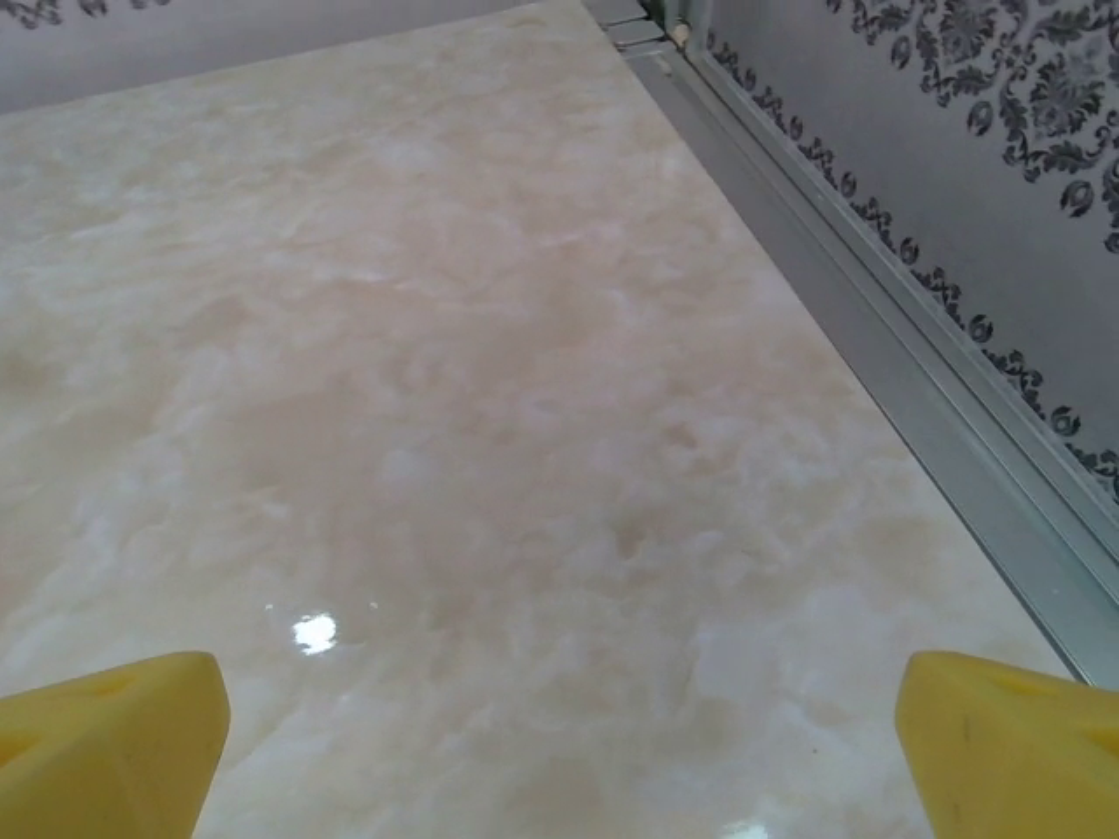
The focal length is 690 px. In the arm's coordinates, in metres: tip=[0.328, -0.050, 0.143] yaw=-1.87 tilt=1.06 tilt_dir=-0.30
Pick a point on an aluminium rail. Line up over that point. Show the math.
Aluminium rail: pixel (910, 350)
Where the gripper would land: (564, 802)
Gap right in the picture ≈ 0.155 m
Gap up in the picture ≈ 0.176 m
Picture right, in the arm's axes = (cos(yaw), sin(yaw)) = (cos(-1.87), sin(-1.87)) = (-0.295, -0.956)
Picture up, in the arm's axes = (-sin(yaw), cos(yaw)) = (0.956, -0.295)
Move = gap right · picture right + gap up · picture up = 0.155 · (-0.295, -0.956) + 0.176 · (0.956, -0.295) = (0.123, -0.200) m
New position = tip + move = (0.328, -0.050) + (0.123, -0.200) = (0.451, -0.250) m
Distance to move = √(0.123² + (-0.200)²) = 0.235 m
Lined up to begin with (within 0.02 m)? 0.235 ≥ 0.02, so no
